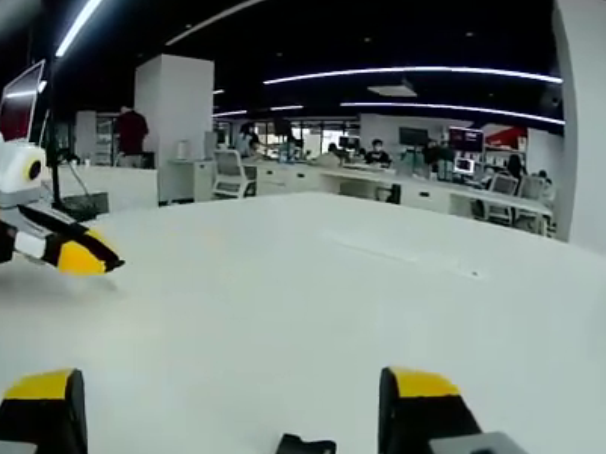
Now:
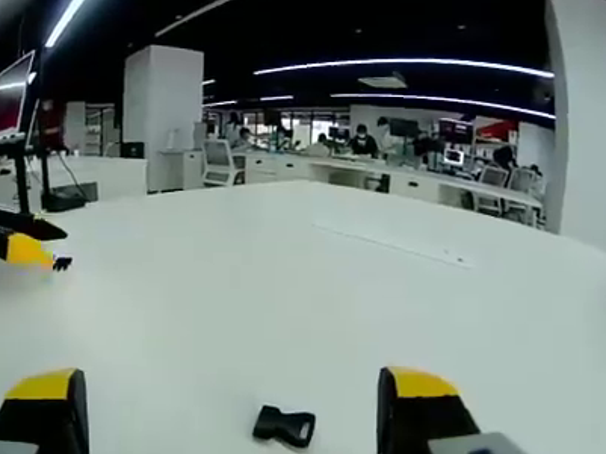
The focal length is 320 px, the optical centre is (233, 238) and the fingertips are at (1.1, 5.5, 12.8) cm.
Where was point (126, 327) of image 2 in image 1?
[138, 345]
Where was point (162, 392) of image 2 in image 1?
[177, 416]
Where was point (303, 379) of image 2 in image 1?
[316, 403]
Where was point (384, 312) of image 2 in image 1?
[397, 330]
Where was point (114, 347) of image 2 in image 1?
[124, 363]
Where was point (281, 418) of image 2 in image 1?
[302, 446]
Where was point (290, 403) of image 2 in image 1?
[309, 431]
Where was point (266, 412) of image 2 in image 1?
[286, 440]
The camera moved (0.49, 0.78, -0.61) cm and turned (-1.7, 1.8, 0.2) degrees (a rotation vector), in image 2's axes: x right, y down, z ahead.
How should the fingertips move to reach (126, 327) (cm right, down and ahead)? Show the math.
In image 1: (138, 345)
Lens distortion: too large to triangulate
Depth by eye ≈ 23.3 cm
Right of the camera ≈ -8.4 cm
Down from the camera ≈ 7.0 cm
From the fingertips = (right, down, depth) - fingertips = (-8.4, 7.0, 23.3) - (1.1, 5.5, 12.8) = (-9.5, 1.5, 10.5) cm
Is that point where the fingertips would close? no
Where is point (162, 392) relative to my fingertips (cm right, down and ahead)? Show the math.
In image 1: (177, 416)
Lens distortion: too large to triangulate
Depth by eye ≈ 16.8 cm
Right of the camera ≈ -4.1 cm
Down from the camera ≈ 9.0 cm
From the fingertips = (right, down, depth) - fingertips = (-4.1, 9.0, 16.8) - (1.1, 5.5, 12.8) = (-5.2, 3.5, 4.0) cm
Is that point where the fingertips would close? no
